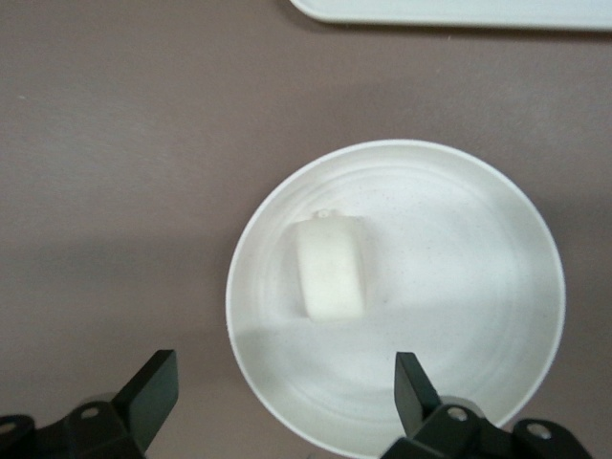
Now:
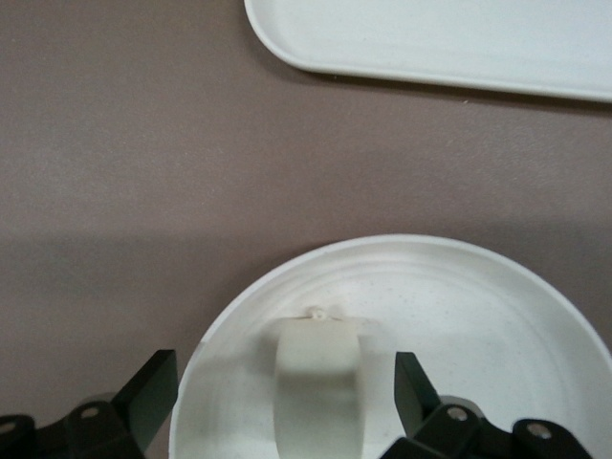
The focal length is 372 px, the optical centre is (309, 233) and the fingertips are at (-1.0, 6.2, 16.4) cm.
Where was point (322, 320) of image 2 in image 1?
[326, 218]
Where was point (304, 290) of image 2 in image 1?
[313, 197]
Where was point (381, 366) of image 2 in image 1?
[375, 249]
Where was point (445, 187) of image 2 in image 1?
[432, 107]
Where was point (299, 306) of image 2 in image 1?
[309, 211]
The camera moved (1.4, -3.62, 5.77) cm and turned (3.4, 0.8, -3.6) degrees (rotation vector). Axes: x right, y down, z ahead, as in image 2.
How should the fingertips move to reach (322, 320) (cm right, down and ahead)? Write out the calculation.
In image 1: (326, 218)
Lens distortion: small
Corrected for the turn = (326, 218) rotated by (-3.4, -0.8, 3.6) degrees = (321, 241)
Shift in y = 241 - 320 = -79 px
Pixels from centre = 241 - 233 = 8 px
Depth = (focal length × move down - pixels from centre × move ahead) / shift = (372 × (-3.62) - 8 × 5.77) / (-79) = (-1346.64 - 46.16) / (-79) = -1392.8 / (-79) = 17.6 cm
Right of the camera = (x - centre x) × depth / focal length = (322 - 309) × 17.6 / 372 = 0.6 cm
Down from the camera = (y - centre y) × depth / focal length = (320 - 233) × 17.6 / 372 = 4.1 cm
Offset = (right, down, depth) - fingertips = (0.6, 4.1, 17.6) - (-1.0, 6.2, 16.4) = (1.6, -2.1, 1.2) cm
Between the fingers? no
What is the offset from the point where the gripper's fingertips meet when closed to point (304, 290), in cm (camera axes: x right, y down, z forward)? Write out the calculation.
In image 1: (313, 197)
Lens distortion: small
Corrected for the turn = (313, 197) rotated by (-3.4, -0.8, 3.6) degrees = (309, 219)
Shift in y = 219 - 290 = -71 px
Pixels from centre = 219 - 233 = -14 px
Depth = (focal length × move down - pixels from centre × move ahead) / shift = (372 × (-3.62) - (-14) × 5.77) / (-71) = (-1346.64 - (-80.78)) / (-71) = -1265.86 / (-71) = 17.8 cm
Right of the camera = (x - centre x) × depth / focal length = (304 - 309) × 17.8 / 372 = -0.2 cm
Down from the camera = (y - centre y) × depth / focal length = (290 - 233) × 17.8 / 372 = 2.7 cm
Offset = (right, down, depth) - fingertips = (-0.2, 2.7, 17.8) - (-1.0, 6.2, 16.4) = (0.8, -3.5, 1.4) cm
Between the fingers? no
